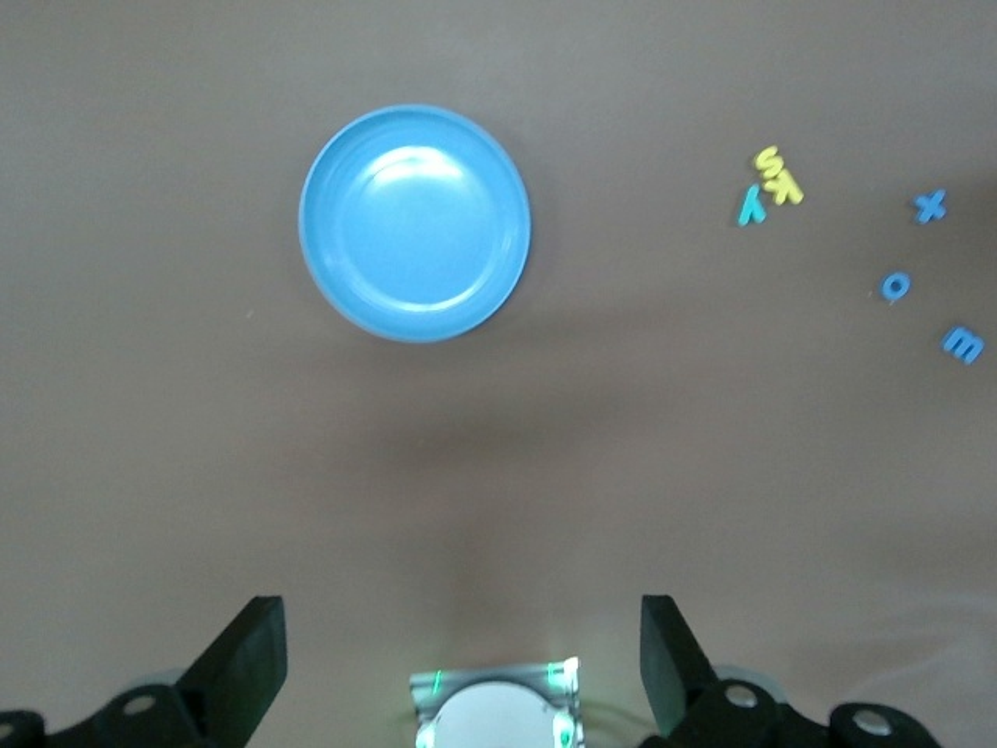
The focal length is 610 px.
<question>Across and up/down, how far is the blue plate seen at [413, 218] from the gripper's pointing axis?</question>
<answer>70 mm to the left; 172 mm up</answer>
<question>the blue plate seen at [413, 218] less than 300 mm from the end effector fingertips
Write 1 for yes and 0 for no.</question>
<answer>0</answer>
